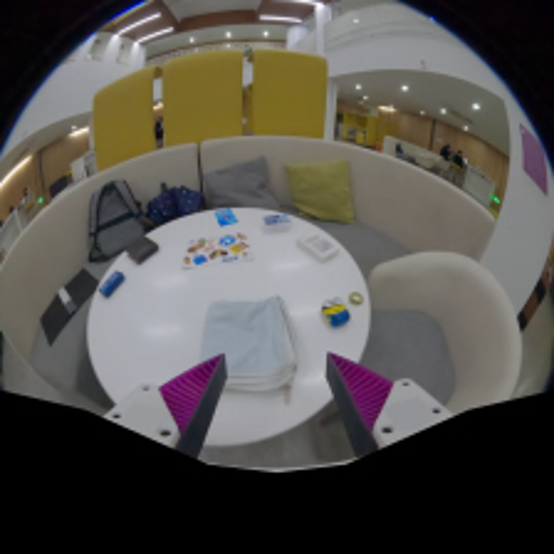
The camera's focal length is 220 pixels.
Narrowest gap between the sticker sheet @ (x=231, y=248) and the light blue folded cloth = 15.5 centimeters
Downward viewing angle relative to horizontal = 45°
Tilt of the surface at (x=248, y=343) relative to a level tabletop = 2°
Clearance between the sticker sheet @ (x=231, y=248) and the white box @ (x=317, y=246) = 13.8 centimeters
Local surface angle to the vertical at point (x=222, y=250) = 88°
